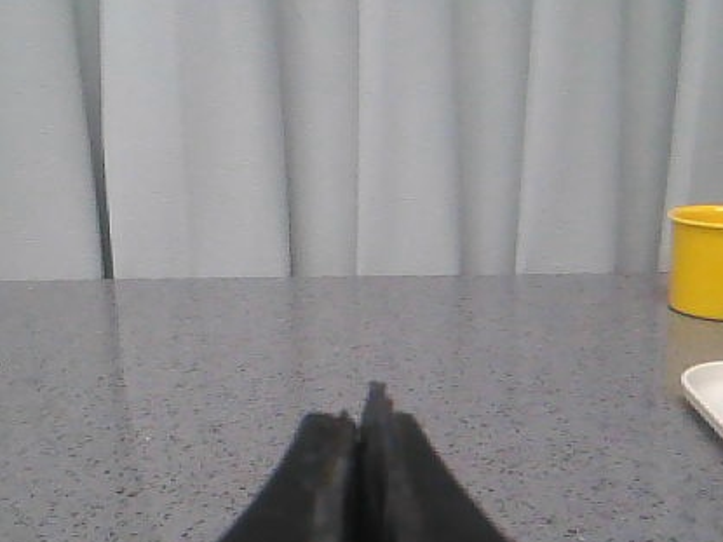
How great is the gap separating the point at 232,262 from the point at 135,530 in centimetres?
41.4

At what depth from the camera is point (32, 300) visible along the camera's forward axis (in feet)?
2.245

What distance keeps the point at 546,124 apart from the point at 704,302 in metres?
0.204

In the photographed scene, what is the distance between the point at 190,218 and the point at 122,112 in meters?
0.102

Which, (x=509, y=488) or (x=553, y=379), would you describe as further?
(x=553, y=379)

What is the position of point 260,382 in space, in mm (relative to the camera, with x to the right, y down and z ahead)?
(-59, 65, 496)

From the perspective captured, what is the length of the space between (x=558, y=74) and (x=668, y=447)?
0.389 metres

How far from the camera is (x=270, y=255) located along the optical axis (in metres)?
0.736

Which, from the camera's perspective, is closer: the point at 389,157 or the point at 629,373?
the point at 629,373

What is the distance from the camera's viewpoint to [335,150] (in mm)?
728

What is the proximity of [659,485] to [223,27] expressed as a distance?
19.53 inches

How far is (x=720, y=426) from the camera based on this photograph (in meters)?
0.398

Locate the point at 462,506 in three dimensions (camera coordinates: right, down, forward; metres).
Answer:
(0.011, 0.025, 0.091)

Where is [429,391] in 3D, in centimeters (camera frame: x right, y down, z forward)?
(3.8, 6.7, 47.3)

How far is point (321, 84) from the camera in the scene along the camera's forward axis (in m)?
0.716

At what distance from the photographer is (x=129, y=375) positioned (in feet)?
1.676

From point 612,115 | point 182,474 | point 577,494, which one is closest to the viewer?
point 577,494

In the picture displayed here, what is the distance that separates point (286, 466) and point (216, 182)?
637 millimetres

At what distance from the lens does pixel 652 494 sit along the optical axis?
0.356 m

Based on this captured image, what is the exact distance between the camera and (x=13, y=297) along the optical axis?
27.48 inches

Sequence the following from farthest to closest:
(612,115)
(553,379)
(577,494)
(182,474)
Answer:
1. (612,115)
2. (553,379)
3. (182,474)
4. (577,494)

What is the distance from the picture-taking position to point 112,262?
29.59 inches

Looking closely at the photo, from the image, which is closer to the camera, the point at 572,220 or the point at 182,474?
the point at 182,474
